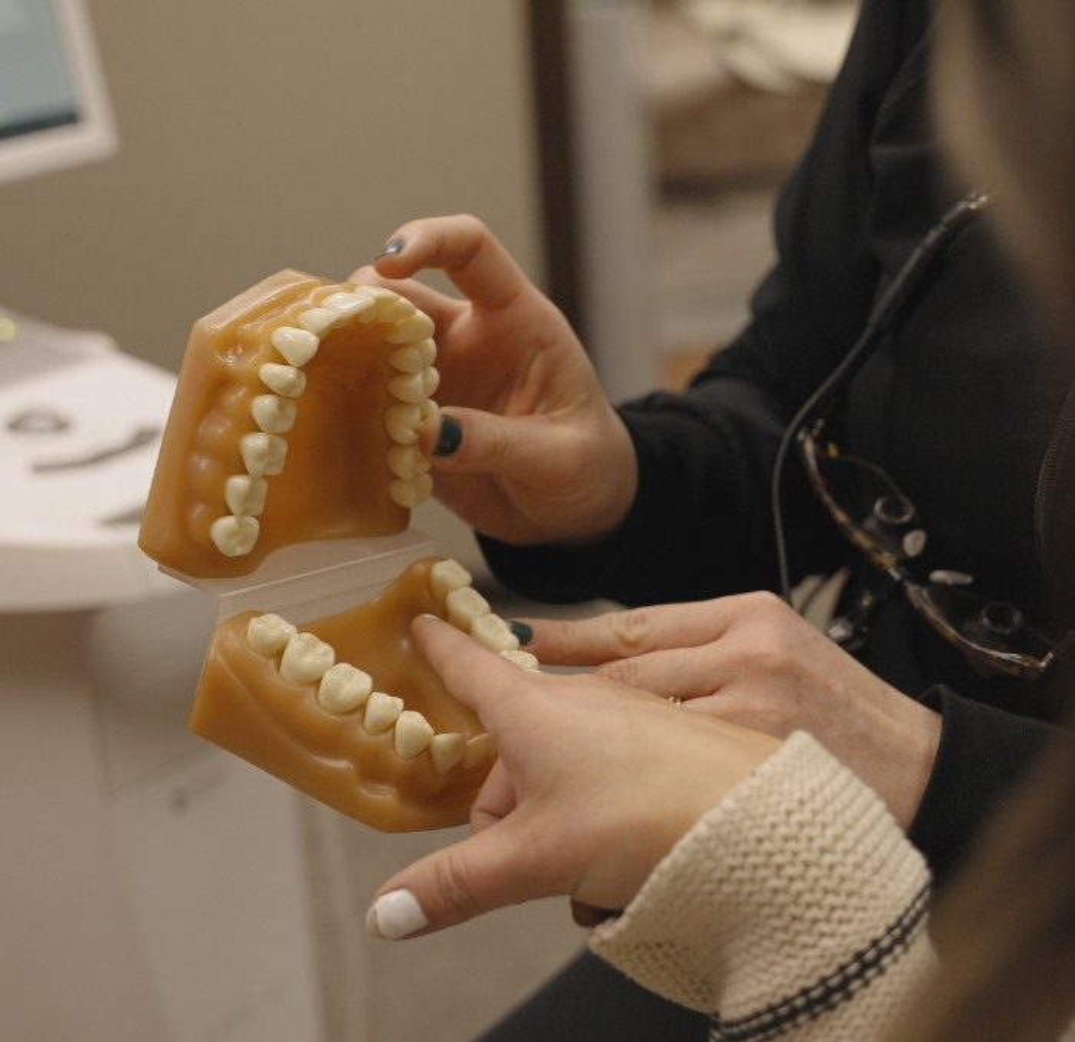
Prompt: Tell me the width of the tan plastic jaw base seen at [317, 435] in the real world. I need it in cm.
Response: 12.5

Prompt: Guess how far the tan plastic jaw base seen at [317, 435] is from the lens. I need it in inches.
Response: 31.3

